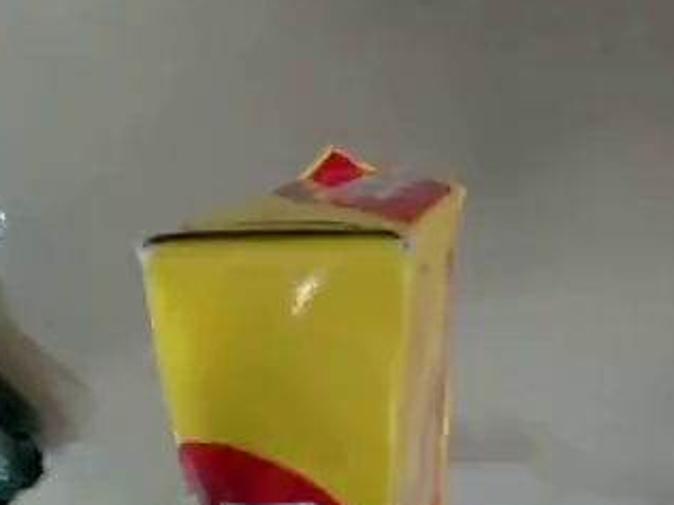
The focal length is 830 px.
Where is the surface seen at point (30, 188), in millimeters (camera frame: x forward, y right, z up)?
(578, -209, 44)

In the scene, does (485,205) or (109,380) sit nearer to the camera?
(485,205)

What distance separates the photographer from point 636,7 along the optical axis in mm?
346

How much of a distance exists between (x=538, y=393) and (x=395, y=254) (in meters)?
0.496

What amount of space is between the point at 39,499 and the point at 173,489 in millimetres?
260

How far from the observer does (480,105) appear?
1.340 feet

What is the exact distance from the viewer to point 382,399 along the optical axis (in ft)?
0.345

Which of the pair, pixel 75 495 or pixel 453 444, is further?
pixel 75 495

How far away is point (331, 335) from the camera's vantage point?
0.339 ft

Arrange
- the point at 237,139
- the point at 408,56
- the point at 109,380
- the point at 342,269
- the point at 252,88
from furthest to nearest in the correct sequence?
the point at 109,380
the point at 237,139
the point at 252,88
the point at 408,56
the point at 342,269

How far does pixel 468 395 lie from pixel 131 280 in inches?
10.35

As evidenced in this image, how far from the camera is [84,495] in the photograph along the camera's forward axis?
1000 millimetres

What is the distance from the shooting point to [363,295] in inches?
4.03

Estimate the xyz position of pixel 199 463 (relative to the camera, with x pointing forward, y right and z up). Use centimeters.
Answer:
(10.8, -1.8, -2.7)

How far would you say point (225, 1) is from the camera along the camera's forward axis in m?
0.413

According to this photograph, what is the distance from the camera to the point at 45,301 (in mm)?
685

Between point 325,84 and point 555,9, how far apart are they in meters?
0.126

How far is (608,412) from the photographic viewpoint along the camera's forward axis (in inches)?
22.05

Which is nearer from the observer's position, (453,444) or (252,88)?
(252,88)

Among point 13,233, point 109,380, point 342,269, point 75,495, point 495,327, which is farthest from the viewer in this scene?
point 75,495

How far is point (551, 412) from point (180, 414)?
514 millimetres

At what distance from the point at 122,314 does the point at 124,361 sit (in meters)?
0.073

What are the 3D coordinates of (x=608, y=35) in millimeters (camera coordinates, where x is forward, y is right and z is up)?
(360, 120, 96)
